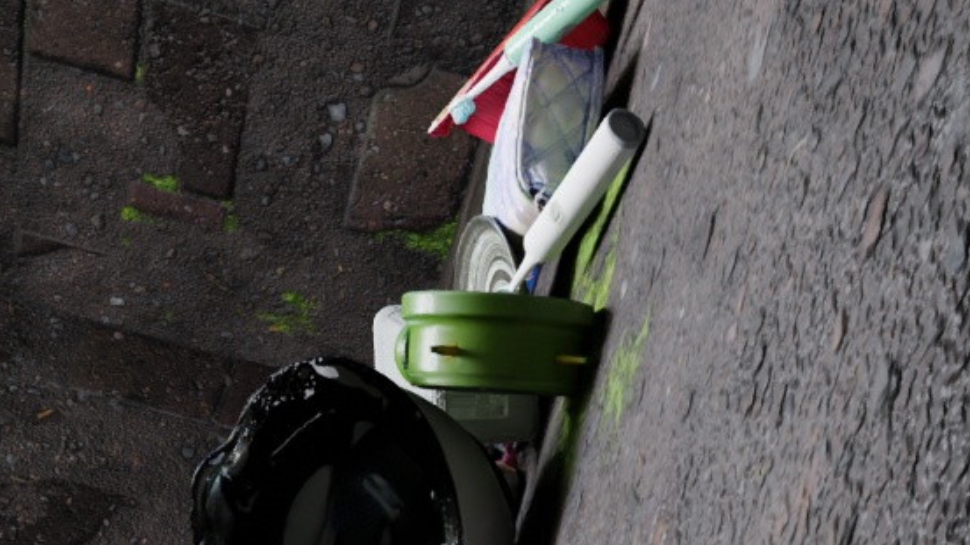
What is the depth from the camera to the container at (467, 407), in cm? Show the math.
Edges: (372, 327), (538, 438)
True span parallel to the image plane ~ 14.0 cm
Span in pixels = sqrt((538 - 372)**2 + (438 - 327)**2) = 200 px
Focal length ~ 1610 px
Distance = focal length * true span / span in pixels = 1610 * 14.0 / 200 = 112.7 cm
